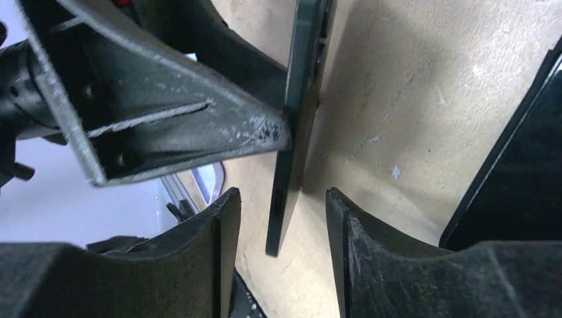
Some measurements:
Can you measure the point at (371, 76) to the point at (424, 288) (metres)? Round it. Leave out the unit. 0.13
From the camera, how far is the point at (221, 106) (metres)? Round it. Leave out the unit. 0.11
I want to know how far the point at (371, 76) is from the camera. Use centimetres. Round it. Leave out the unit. 15
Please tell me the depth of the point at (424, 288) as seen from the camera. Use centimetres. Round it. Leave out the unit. 5
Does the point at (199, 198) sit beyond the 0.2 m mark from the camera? yep
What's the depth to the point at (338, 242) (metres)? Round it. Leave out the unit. 0.11
